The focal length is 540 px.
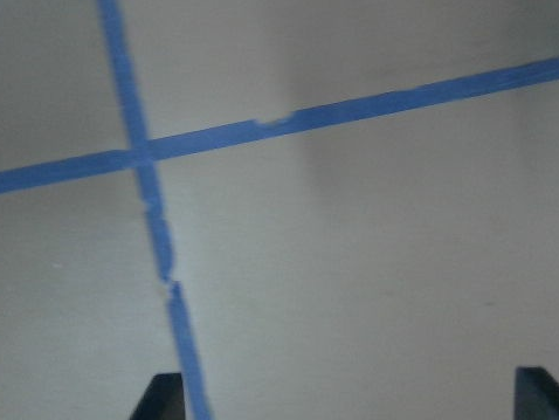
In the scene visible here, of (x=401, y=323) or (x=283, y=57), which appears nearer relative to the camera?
(x=283, y=57)

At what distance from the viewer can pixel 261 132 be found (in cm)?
25.0

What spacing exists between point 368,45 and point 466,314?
14.2 centimetres

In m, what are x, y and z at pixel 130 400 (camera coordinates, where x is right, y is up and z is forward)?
(-0.075, -0.096, 0.282)

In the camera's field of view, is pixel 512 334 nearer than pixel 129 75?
No

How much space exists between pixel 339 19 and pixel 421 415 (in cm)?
20.5

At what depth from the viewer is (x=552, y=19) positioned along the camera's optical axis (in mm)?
239

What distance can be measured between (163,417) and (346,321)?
15.7 centimetres

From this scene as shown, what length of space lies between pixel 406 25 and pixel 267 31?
6.3 cm

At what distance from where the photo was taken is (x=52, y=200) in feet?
0.842

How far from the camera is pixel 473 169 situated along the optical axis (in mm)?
256

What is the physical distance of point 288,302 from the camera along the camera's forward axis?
10.65 inches

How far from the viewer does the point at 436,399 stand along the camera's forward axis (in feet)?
0.934

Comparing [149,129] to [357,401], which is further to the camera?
[357,401]

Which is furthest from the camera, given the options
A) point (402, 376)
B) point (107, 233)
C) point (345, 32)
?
point (402, 376)

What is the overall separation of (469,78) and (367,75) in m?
0.048

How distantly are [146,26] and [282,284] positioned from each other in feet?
0.443

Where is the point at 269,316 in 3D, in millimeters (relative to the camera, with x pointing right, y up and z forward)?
(-5, -53, 272)

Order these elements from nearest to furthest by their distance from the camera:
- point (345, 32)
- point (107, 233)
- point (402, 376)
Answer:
point (345, 32) → point (107, 233) → point (402, 376)

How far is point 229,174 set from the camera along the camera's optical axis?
0.836 ft

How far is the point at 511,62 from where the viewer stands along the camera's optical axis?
244mm

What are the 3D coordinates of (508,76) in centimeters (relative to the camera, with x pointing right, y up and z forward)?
(10.6, 6.2, 24.5)

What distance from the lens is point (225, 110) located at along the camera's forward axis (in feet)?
0.813
